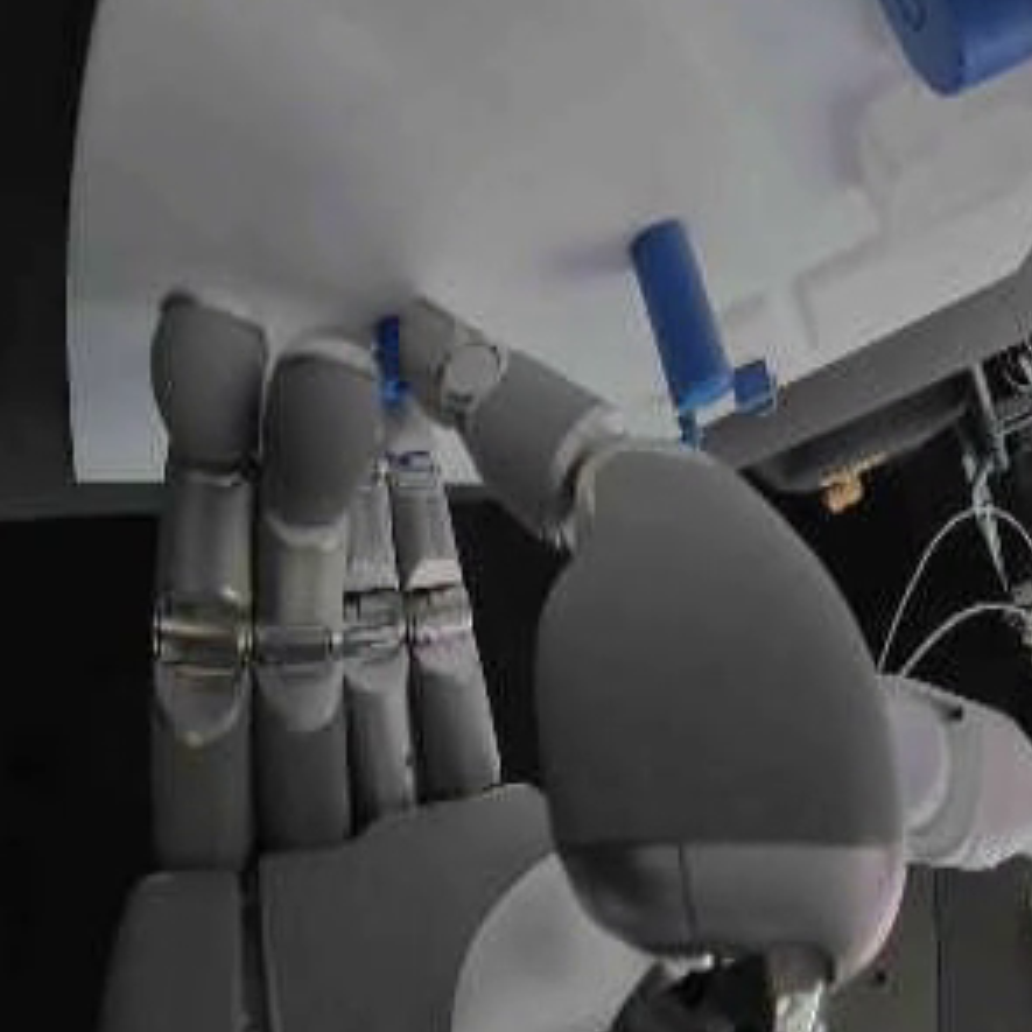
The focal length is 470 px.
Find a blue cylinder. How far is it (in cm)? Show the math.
Location: (669, 278)
Edge pixels: (655, 224), (706, 402)
Apparent size = sqrt((706 - 655)^2 + (402 - 224)^2) = 185 px
Actual size ≈ 4.4 cm
Distance from the camera = focal length * actual size / apparent size = 470 * 4.4 / 185 = 11.2 cm
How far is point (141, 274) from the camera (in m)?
0.09
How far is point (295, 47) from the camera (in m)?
0.06
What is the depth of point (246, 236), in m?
0.09
